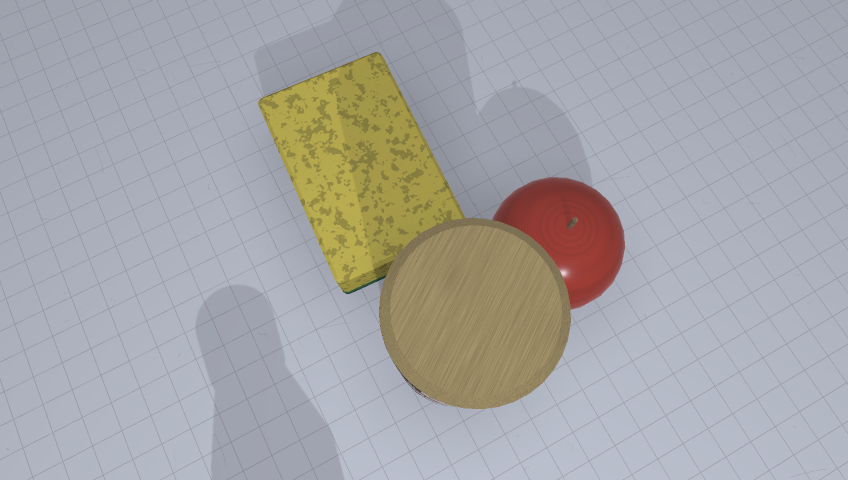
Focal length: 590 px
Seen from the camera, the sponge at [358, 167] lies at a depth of 0.306 meters.
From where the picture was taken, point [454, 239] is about 0.204 meters away.
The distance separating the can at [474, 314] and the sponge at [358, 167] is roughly 0.135 meters.
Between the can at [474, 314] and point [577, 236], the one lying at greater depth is point [577, 236].
